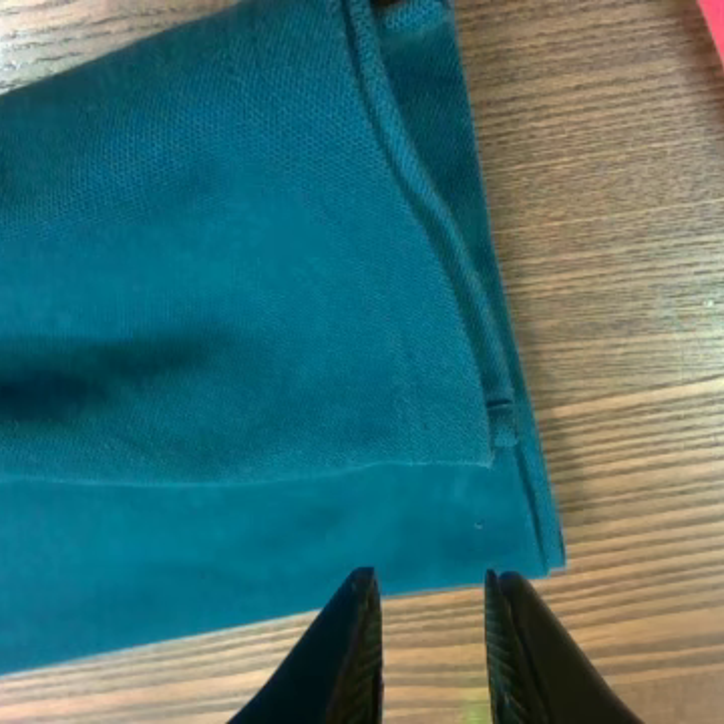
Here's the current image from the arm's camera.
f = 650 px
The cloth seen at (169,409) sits 4.5 inches from the gripper's fingertips.
